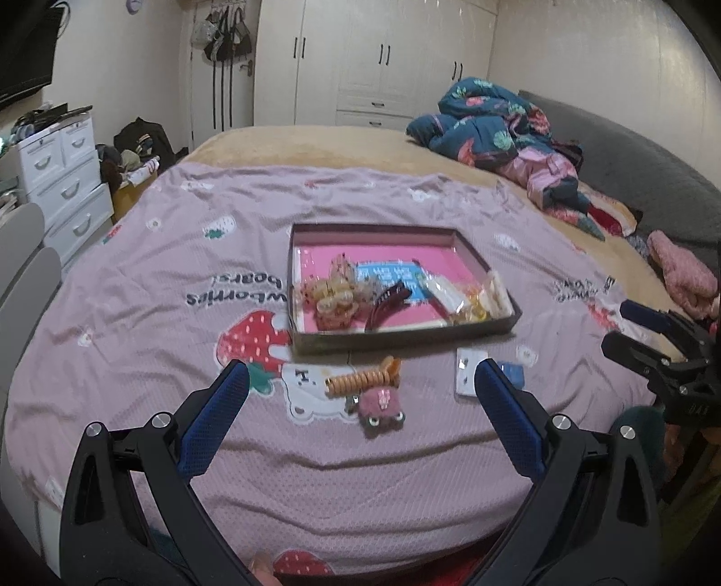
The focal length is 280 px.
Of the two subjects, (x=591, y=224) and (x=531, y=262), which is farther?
(x=591, y=224)

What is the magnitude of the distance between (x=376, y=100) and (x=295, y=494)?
290.1cm

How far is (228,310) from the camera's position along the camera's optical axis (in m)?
0.321

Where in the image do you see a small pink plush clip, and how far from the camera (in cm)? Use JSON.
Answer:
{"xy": [381, 406], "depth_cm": 22.9}

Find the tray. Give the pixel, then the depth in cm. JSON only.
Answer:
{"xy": [505, 322], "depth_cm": 33.5}

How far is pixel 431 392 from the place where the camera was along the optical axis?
0.272 m

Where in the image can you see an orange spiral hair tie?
(361, 379)

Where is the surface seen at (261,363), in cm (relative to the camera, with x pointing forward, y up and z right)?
(27.1, -8.0, -10.3)

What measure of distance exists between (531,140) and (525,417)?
4.655 ft

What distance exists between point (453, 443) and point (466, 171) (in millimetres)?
1118

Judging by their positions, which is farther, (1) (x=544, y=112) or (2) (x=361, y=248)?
(1) (x=544, y=112)

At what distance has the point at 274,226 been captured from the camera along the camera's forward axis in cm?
47.2

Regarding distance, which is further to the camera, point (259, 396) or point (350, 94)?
point (350, 94)

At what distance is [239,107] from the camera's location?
2431 millimetres

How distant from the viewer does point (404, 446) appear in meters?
0.221

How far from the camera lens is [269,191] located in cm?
58.9

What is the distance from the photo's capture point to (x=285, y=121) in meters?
2.252

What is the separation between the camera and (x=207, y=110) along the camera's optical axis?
2351mm

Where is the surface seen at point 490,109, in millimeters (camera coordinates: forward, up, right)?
(1083, 902, 665)

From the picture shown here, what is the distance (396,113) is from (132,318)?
9.348 ft
